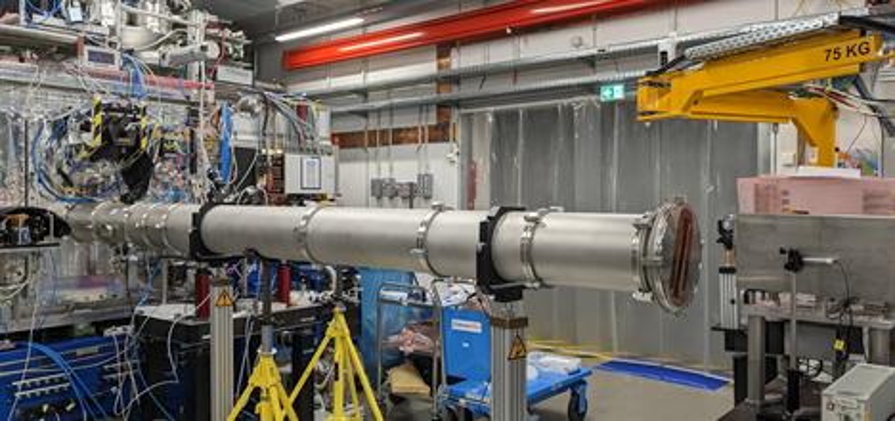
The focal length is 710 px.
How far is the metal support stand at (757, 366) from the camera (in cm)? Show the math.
Edge pixels: (757, 315), (755, 405)
True size ~ 32.5 cm
Apparent size = sqrt((757 - 755)**2 + (405 - 315)**2) = 90 px
Distance = focal length * true size / apparent size = 710 * 32.5 / 90 = 256.4 cm
